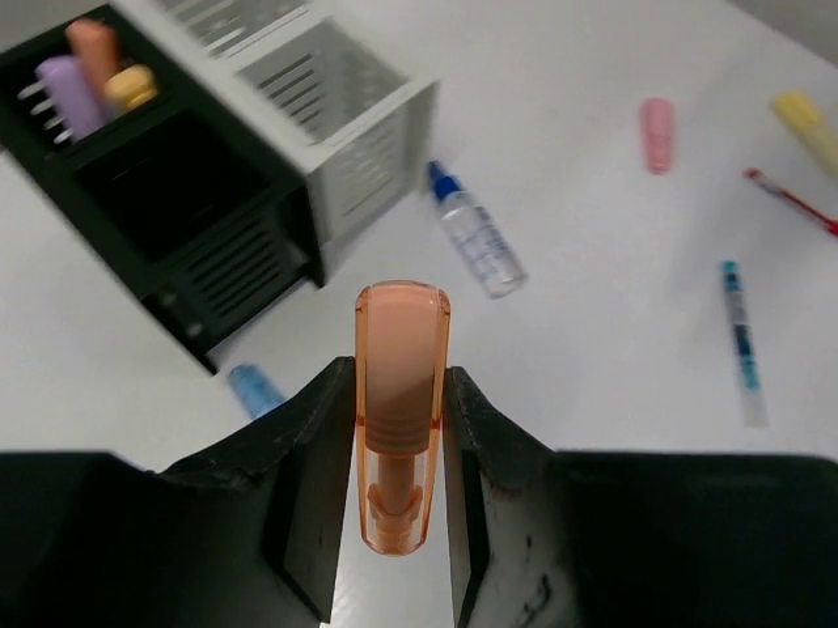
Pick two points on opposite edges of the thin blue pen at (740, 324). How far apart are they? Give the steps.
Real span ≈ 13.9 cm
Endpoints: (730, 261), (757, 425)
Span in the image = √((757 - 730)² + (425 - 261)²) = 166 px
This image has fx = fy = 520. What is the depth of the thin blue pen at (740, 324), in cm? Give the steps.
Depth = focal length × real span / span in the image = 520 × 13.9 / 166 = 43.5 cm
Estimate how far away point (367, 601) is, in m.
0.32
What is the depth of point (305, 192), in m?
0.29
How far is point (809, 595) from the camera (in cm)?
2.9
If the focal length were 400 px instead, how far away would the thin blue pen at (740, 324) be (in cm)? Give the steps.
Depth = focal length × real span / span in the image = 400 × 13.9 / 166 = 33.5 cm
